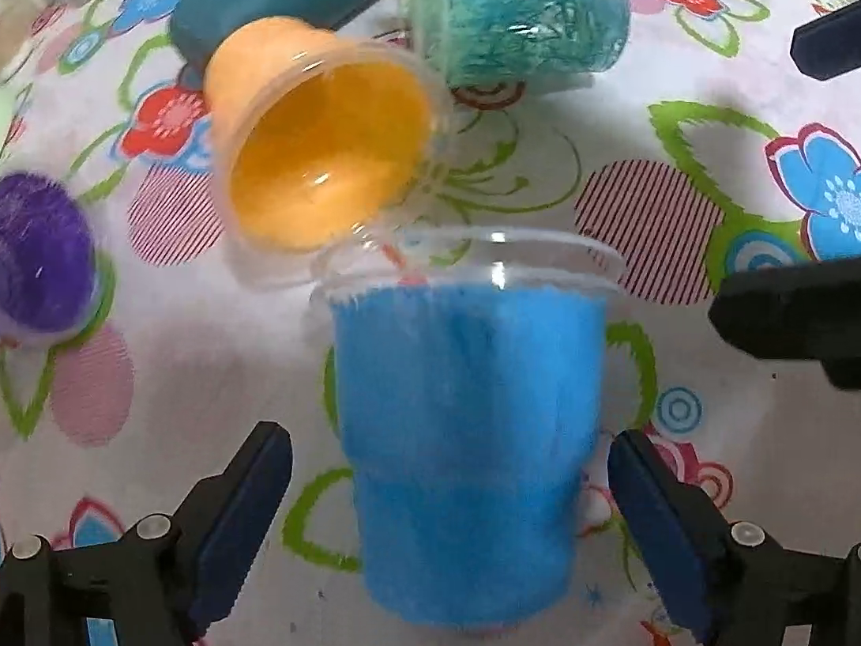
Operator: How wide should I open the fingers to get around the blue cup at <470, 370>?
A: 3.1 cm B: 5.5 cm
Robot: B
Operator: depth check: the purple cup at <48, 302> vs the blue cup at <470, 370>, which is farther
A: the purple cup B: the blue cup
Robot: A
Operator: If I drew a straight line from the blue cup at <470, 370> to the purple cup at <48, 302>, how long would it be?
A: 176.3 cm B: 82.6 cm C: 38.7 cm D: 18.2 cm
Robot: D
